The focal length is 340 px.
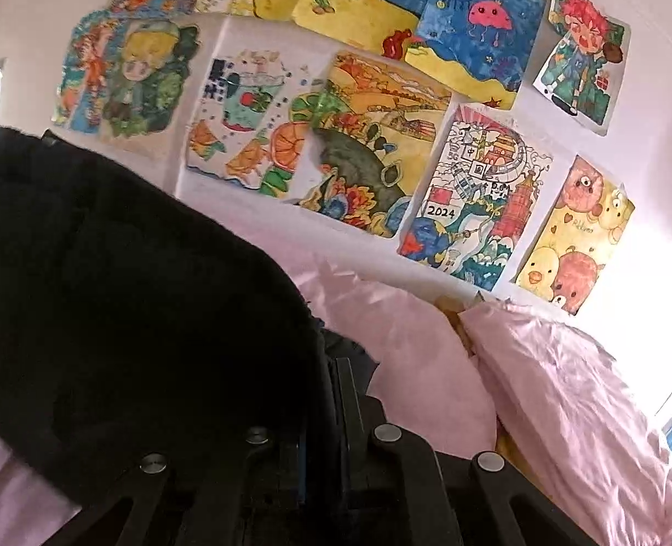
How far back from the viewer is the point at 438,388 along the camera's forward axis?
0.456 m

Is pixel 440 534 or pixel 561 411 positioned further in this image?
pixel 561 411

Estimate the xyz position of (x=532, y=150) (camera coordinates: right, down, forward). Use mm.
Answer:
(444, -276, 631)

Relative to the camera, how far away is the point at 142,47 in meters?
0.598

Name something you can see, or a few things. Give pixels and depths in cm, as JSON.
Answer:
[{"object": "pink pillow", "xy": [572, 392], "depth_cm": 44.3}, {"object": "jacket", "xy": [106, 294], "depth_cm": 12.6}]

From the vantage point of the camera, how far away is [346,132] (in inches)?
26.26

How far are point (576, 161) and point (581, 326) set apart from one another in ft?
1.547

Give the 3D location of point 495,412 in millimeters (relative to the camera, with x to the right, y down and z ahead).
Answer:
(247, 211, 444)

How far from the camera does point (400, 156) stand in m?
0.678

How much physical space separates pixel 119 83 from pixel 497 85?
90.6 centimetres

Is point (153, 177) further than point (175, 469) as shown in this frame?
Yes

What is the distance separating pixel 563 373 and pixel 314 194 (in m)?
0.627

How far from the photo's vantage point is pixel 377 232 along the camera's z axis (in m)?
0.753

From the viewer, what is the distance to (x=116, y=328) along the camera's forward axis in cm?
12.5

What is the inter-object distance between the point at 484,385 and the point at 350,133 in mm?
550

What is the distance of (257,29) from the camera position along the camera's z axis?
581 millimetres

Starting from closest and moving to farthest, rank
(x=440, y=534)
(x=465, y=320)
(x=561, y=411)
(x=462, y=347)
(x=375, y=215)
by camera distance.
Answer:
(x=440, y=534) → (x=561, y=411) → (x=462, y=347) → (x=465, y=320) → (x=375, y=215)

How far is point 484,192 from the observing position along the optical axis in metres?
0.686
